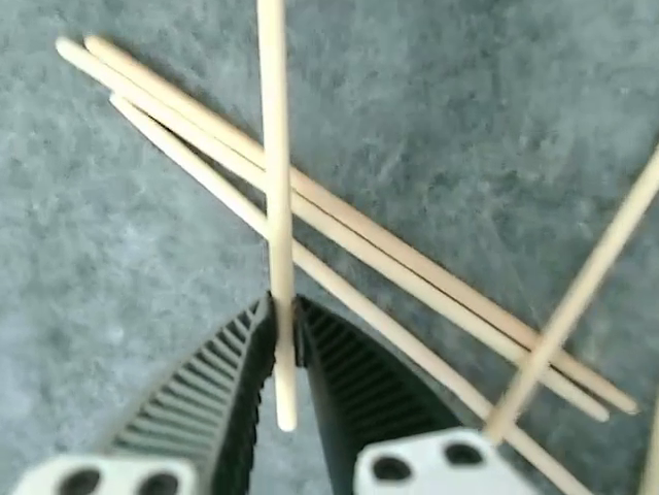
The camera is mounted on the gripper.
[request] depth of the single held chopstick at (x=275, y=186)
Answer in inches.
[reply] 4.6 in.
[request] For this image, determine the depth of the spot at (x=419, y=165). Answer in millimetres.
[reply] 138 mm.
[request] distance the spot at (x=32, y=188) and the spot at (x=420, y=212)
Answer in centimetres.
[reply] 12.5 cm.
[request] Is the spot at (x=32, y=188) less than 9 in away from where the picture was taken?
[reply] Yep.
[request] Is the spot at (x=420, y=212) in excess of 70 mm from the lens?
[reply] Yep.
